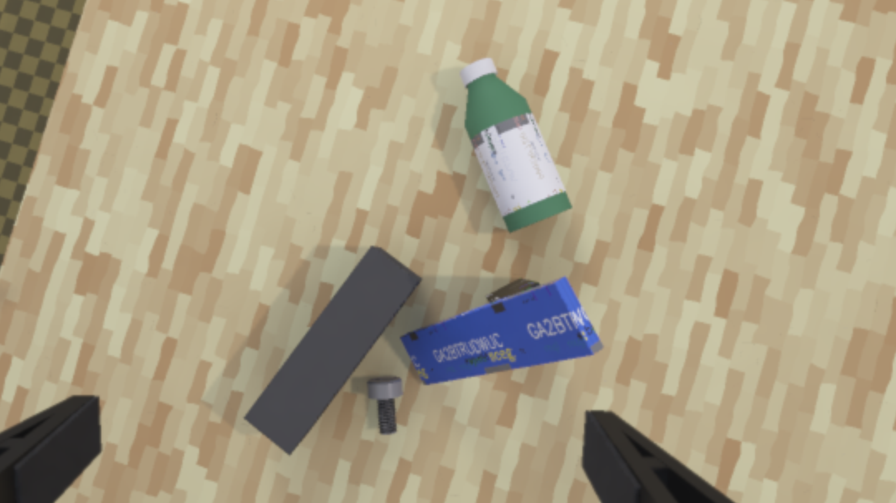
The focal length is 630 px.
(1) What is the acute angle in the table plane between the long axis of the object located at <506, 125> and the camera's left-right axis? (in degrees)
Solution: 68°
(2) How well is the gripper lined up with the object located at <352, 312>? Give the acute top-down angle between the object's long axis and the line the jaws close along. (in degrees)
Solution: 55°
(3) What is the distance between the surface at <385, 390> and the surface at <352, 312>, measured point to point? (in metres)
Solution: 0.083 meters
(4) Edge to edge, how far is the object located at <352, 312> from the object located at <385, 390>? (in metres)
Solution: 0.014 meters
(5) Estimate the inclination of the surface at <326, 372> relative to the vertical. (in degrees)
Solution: 90°
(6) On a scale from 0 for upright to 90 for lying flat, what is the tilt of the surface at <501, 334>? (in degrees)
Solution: 33°
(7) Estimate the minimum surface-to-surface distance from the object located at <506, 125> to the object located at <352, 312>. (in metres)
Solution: 0.084 meters
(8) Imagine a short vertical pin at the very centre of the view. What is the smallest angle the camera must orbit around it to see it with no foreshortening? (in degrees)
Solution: 89°
